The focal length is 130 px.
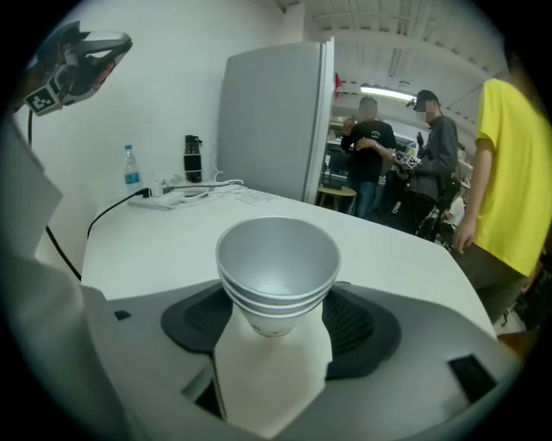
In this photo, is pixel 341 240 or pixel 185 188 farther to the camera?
pixel 185 188

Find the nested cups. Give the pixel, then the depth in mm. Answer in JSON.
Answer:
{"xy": [278, 269], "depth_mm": 106}

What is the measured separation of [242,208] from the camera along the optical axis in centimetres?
39.4

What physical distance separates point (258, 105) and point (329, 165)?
2.463 m

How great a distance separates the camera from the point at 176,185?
0.438 metres

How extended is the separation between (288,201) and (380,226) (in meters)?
0.348

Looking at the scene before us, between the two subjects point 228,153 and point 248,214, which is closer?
point 248,214

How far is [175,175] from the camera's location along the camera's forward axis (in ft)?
1.520

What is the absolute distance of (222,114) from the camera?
560 millimetres

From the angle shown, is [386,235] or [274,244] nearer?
[274,244]

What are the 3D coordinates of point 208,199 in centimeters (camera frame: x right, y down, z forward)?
(-24.2, -7.0, 42.8)

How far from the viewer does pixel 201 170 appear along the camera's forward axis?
2.063 ft

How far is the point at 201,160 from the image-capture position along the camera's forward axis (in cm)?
65.7

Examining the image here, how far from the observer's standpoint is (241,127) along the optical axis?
0.558 m

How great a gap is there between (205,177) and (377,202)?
200.8 centimetres

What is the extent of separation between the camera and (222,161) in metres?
0.673

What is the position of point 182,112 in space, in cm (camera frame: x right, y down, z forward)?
(-47.6, -54.1, 45.9)

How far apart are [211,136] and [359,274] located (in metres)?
0.915
